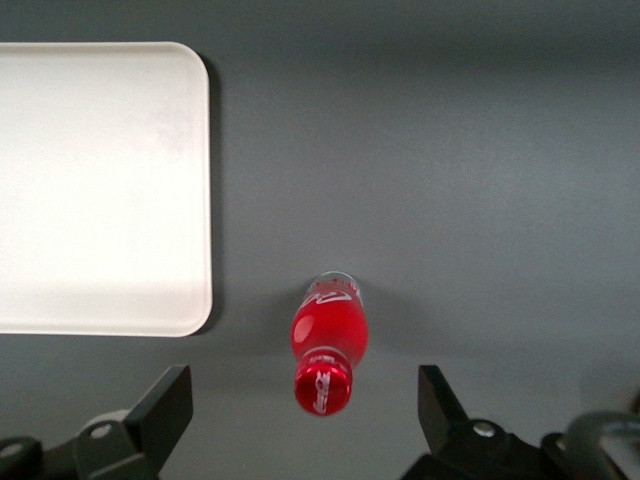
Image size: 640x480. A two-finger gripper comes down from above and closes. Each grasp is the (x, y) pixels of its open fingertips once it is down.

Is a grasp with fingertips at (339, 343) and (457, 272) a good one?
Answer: No

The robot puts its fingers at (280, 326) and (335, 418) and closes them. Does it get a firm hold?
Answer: Yes

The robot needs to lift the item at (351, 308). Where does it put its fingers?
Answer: [[279, 347], [371, 366]]

